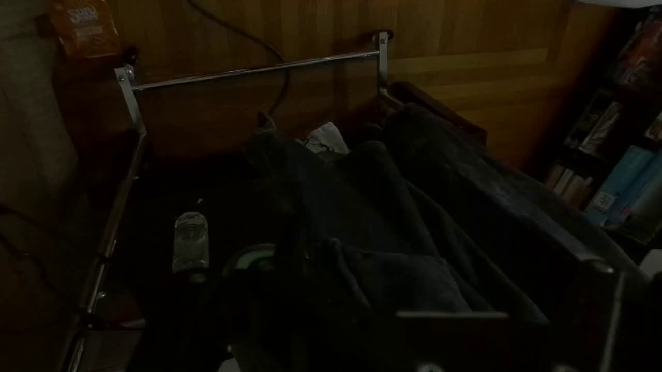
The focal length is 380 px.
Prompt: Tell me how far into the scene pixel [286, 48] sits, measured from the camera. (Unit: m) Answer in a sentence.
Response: The camera is separated from pixel [286, 48] by 0.989 m.

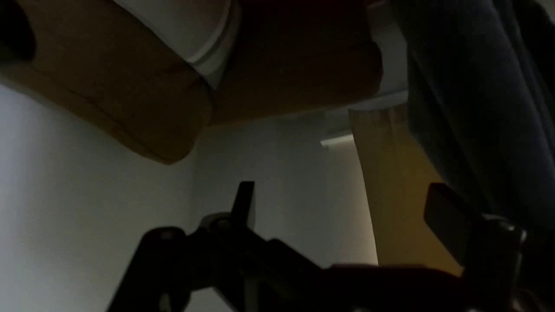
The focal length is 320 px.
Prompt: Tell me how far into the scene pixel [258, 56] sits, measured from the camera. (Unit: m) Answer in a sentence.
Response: The camera is separated from pixel [258, 56] by 1.098 m.

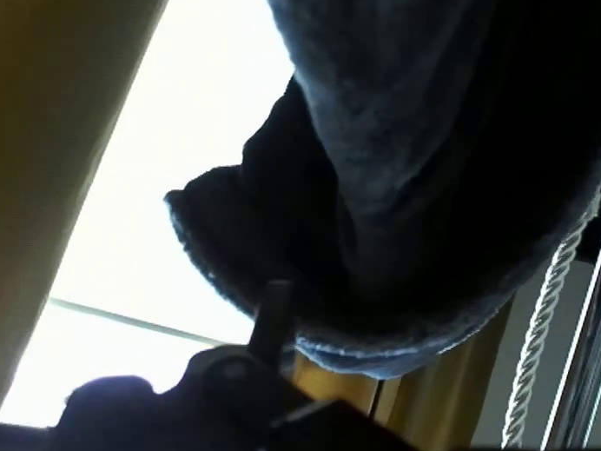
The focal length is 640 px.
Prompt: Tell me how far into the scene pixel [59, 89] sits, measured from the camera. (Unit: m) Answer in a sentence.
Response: The camera is separated from pixel [59, 89] by 0.708 m.

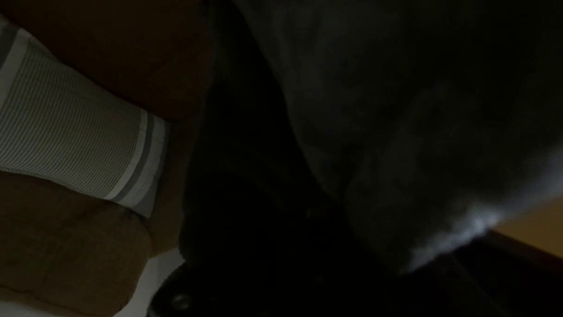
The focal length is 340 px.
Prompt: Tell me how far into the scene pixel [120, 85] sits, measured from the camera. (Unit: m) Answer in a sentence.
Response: The camera is separated from pixel [120, 85] by 0.887 m.

